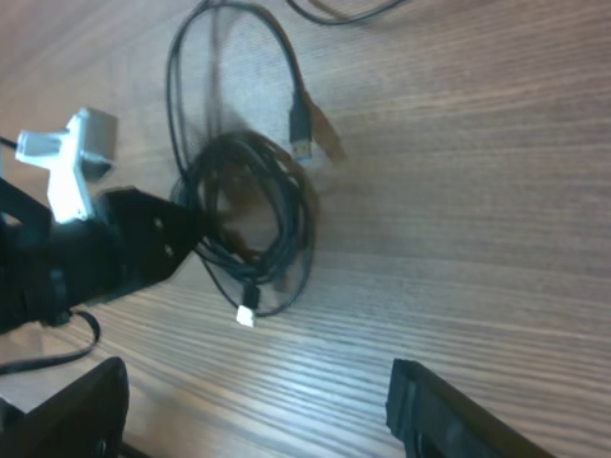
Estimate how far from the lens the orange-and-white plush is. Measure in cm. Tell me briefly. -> This photo doesn't show any orange-and-white plush.
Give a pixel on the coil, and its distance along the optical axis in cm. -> x=248, y=218, 32.5 centimetres
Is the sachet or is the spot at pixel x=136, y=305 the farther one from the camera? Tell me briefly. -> I can't answer that: there isn't a sachet in the photo.
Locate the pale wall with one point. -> This photo doesn't show any pale wall.
